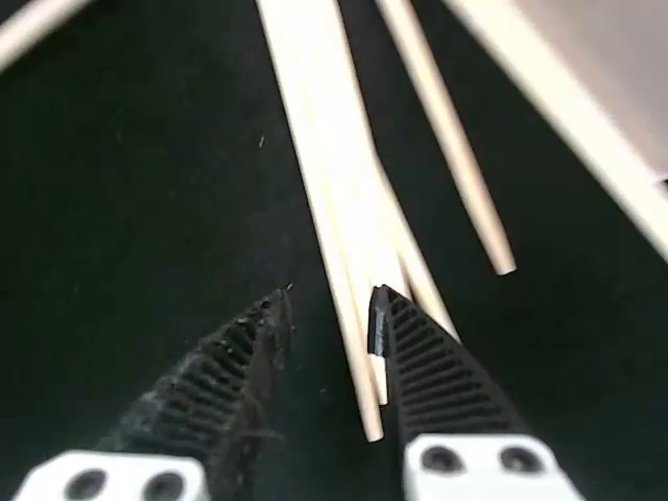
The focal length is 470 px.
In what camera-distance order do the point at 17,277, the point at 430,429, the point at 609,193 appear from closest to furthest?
the point at 430,429
the point at 17,277
the point at 609,193

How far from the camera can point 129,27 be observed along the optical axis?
0.139 metres

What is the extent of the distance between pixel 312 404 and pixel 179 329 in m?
0.050

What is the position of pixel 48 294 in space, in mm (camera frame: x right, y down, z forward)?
(-83, 15, 141)

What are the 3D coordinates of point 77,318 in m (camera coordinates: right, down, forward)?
(-0.075, 0.022, 0.143)

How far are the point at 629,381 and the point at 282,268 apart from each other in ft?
0.442

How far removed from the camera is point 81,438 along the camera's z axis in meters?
0.145

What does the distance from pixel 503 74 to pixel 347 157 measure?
61mm

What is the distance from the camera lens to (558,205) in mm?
166

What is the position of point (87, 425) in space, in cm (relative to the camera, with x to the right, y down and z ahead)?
(-7.3, 5.5, 14.5)

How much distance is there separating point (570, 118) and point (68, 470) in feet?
0.561

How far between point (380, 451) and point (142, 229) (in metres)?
0.106

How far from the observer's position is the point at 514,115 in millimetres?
161

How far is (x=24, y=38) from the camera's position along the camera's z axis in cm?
13.5

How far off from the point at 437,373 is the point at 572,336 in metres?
0.094

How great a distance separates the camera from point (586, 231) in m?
0.168

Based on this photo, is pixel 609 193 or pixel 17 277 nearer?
pixel 17 277

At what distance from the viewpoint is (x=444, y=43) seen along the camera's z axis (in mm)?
156

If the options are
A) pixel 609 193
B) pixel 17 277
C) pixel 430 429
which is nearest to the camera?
pixel 430 429

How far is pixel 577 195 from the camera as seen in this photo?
167mm

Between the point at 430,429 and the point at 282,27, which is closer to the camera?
the point at 430,429

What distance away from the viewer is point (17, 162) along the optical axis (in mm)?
137
